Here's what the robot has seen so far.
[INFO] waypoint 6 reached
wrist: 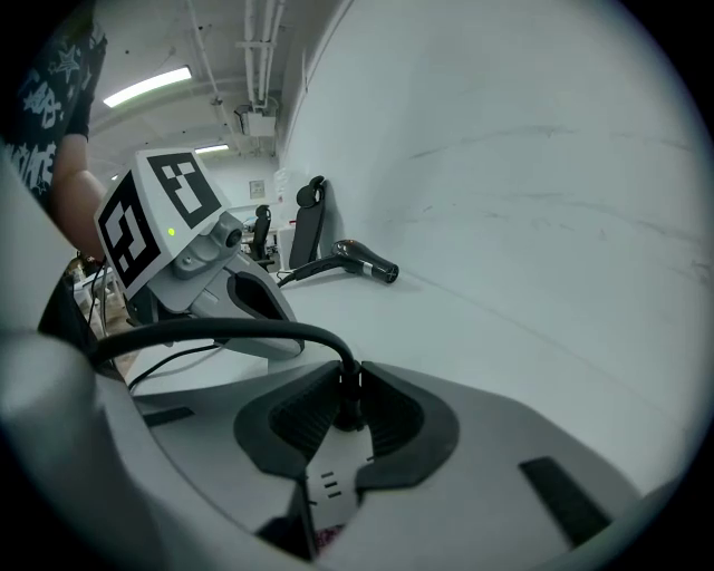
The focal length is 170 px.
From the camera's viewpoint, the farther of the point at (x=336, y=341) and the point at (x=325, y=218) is the point at (x=325, y=218).
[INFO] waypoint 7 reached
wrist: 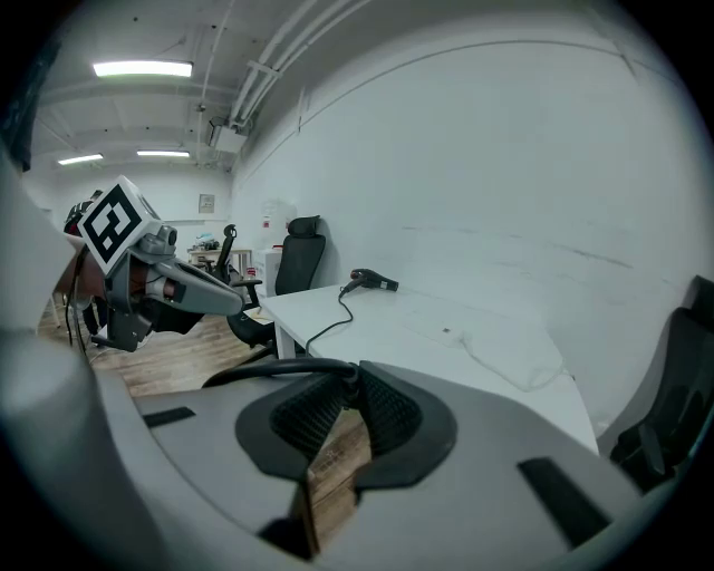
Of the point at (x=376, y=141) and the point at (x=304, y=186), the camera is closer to the point at (x=376, y=141).
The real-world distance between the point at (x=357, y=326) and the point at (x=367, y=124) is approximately 1.204 meters.
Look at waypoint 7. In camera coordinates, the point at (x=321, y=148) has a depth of 1.160 meters.
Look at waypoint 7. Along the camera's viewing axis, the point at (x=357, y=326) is 0.440 meters out.
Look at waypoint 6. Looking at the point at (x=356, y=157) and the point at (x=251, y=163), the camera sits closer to the point at (x=356, y=157).
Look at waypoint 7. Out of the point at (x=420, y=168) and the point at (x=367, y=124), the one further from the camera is the point at (x=367, y=124).
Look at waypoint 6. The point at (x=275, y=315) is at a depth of 0.154 meters.
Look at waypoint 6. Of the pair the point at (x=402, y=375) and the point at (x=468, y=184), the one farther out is the point at (x=468, y=184).
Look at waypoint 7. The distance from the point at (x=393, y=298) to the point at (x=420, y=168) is 0.633 meters.
